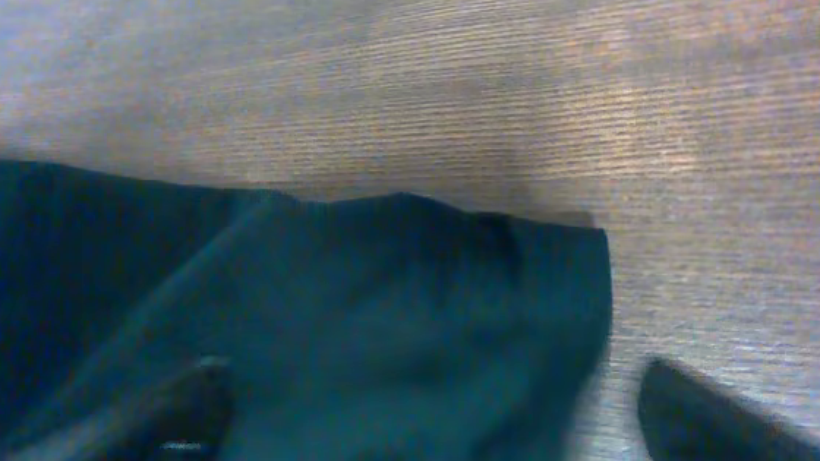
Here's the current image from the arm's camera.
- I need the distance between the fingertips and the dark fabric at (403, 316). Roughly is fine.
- about 0.09 metres
